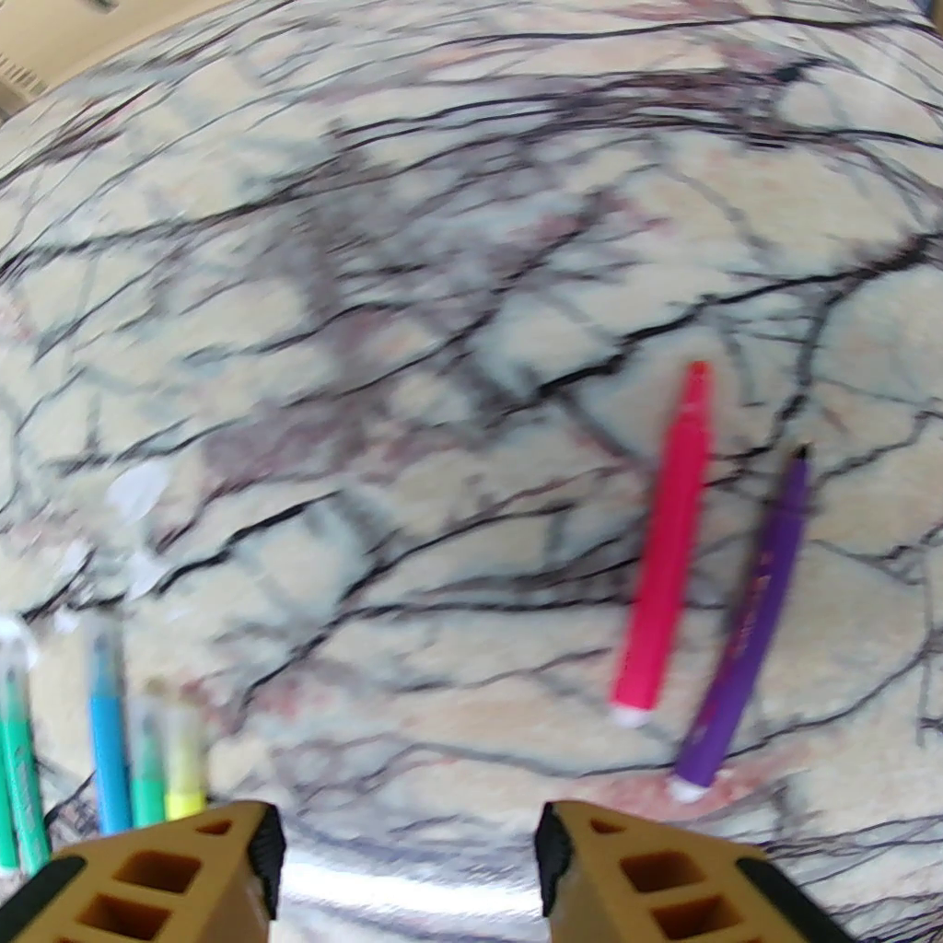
To push the pink pen at (x=667, y=552) out of the shot without it ever being centred, should the camera turn left or right?
left
Nudging the pink pen at (x=667, y=552) sideways with fingers on its right side in the camera's view: toward the gripper or away from the gripper?
toward the gripper
